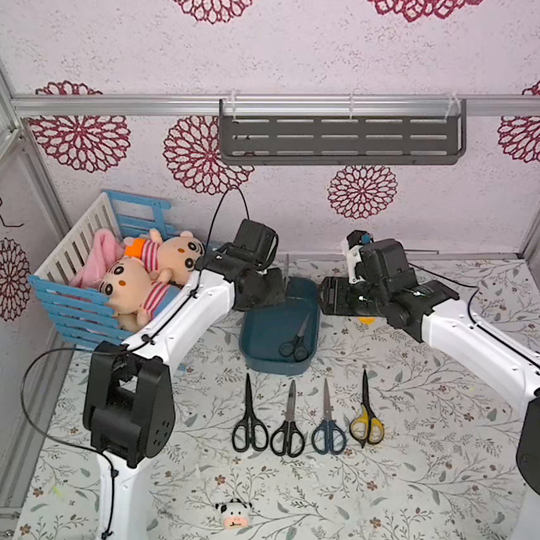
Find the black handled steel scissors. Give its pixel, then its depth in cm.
(288, 438), 92.5 cm
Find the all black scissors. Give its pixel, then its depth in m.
(249, 432), 0.931 m
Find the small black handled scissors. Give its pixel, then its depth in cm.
(300, 353), 104.8 cm
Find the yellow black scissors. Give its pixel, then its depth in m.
(365, 427), 0.936 m
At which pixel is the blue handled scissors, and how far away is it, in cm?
(329, 435), 92.8 cm
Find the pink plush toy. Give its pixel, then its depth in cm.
(108, 251), 105.9 cm
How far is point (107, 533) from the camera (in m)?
0.619
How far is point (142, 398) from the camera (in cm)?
52.7
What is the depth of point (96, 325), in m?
0.986
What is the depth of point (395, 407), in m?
0.972
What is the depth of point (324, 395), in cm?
98.7
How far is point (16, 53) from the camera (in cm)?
88.7
